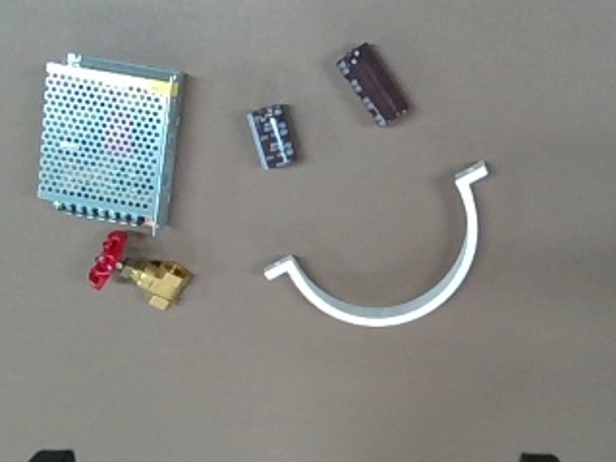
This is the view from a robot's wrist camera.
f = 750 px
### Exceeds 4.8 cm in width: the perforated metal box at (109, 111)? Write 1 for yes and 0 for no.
1

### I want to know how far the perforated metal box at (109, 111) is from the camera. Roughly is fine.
58 cm

